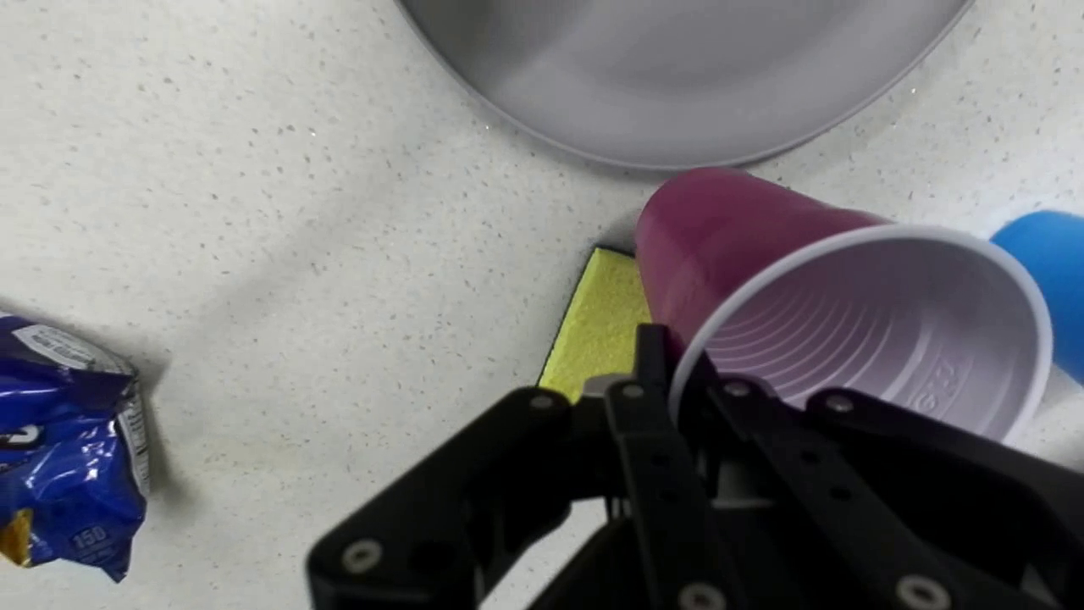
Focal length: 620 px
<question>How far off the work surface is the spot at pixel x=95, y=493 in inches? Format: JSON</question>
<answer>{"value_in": 1.4}</answer>
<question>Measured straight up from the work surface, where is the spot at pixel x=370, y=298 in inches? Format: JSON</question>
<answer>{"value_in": 0.0}</answer>
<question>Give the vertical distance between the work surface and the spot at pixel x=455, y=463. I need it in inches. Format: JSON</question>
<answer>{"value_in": 8.0}</answer>
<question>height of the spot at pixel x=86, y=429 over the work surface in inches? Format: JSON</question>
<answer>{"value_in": 1.2}</answer>
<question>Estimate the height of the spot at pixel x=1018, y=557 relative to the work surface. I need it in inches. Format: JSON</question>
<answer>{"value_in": 8.6}</answer>
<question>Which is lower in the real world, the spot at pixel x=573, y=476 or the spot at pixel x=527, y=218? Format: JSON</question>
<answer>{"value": "spot at pixel x=527, y=218"}</answer>
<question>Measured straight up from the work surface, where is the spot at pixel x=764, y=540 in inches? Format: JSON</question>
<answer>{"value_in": 8.7}</answer>
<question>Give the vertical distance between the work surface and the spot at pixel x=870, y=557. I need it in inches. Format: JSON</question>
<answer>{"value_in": 9.2}</answer>
